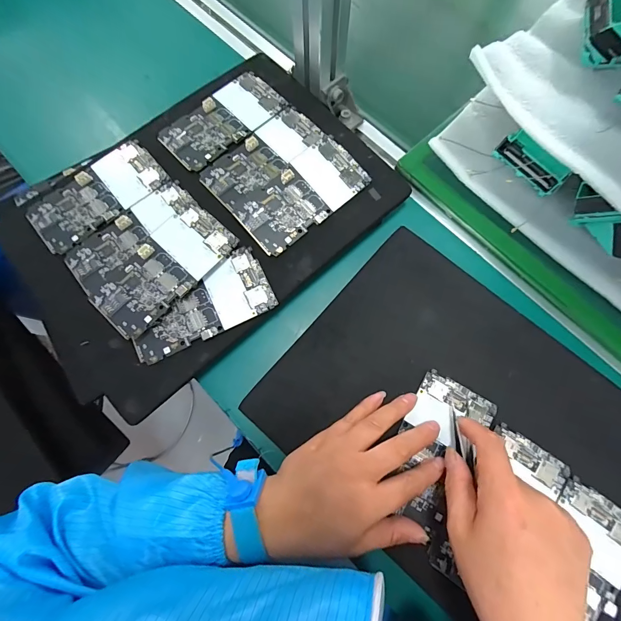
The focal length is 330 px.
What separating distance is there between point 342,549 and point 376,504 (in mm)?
43

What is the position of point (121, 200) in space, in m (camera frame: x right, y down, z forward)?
(-0.189, -0.111, 0.328)

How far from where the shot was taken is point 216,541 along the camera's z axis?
0.246m

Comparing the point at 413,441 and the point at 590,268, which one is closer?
the point at 413,441

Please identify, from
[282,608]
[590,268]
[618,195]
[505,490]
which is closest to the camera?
[282,608]

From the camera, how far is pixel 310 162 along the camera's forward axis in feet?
1.079

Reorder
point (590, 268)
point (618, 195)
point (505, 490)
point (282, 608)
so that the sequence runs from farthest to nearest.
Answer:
point (590, 268) → point (618, 195) → point (505, 490) → point (282, 608)

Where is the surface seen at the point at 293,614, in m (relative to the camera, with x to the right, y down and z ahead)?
(-0.009, 0.167, 0.179)

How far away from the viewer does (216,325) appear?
0.984 feet

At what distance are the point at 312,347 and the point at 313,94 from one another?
0.917 feet

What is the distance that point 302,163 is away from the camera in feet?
1.075

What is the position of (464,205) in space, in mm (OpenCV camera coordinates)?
(164, -113, 349)

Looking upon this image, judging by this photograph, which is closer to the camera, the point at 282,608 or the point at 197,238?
the point at 282,608

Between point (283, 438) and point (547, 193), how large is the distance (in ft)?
1.155

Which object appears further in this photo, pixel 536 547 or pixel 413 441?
pixel 413 441

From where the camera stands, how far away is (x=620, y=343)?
309mm

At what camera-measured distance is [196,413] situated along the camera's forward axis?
3.320 feet

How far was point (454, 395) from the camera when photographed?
0.295m

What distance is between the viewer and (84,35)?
0.546 metres

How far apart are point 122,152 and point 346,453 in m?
0.366

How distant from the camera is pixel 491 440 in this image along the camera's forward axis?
23.6 centimetres

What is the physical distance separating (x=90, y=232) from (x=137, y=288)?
0.272 ft

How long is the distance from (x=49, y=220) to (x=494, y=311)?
1.468 ft
